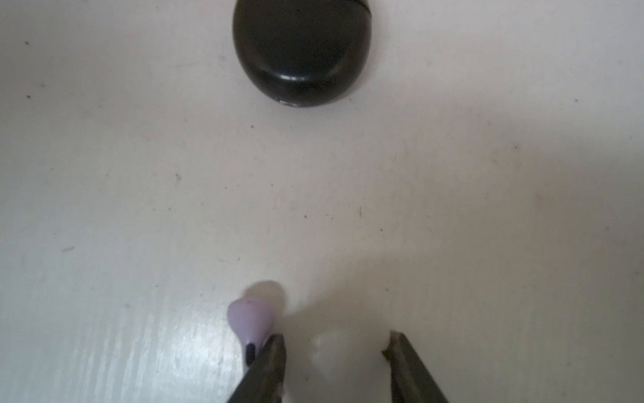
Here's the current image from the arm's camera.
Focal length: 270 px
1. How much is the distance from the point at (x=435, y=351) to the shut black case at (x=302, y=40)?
They're about 4.4 in apart.
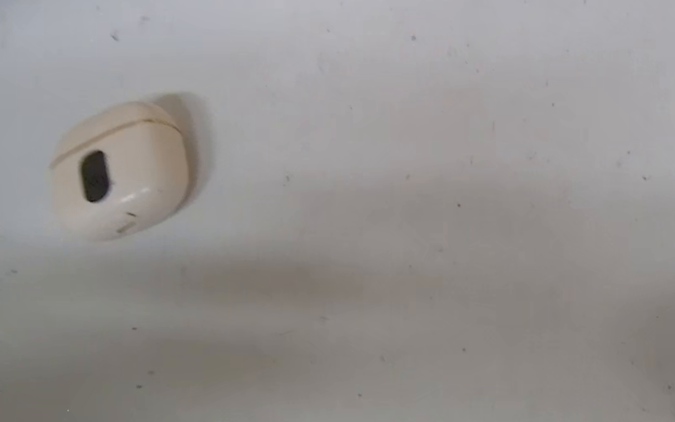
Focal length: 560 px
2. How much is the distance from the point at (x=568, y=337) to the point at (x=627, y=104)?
They're about 3.0 in apart.
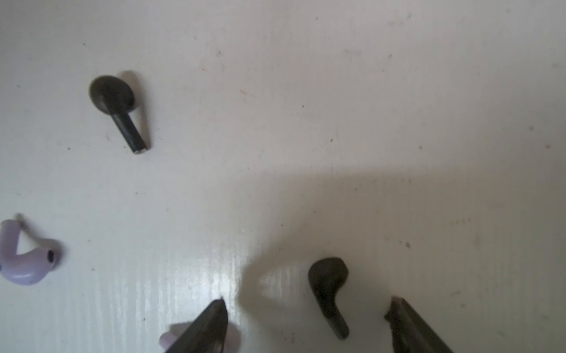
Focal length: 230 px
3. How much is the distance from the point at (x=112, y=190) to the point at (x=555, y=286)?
They're about 7.5 in apart.
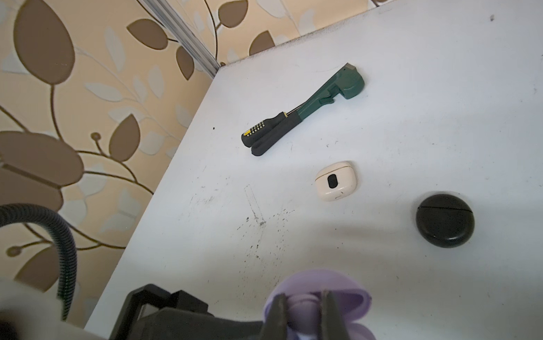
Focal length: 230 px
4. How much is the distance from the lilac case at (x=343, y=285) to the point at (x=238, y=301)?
They're about 10.1 in apart.
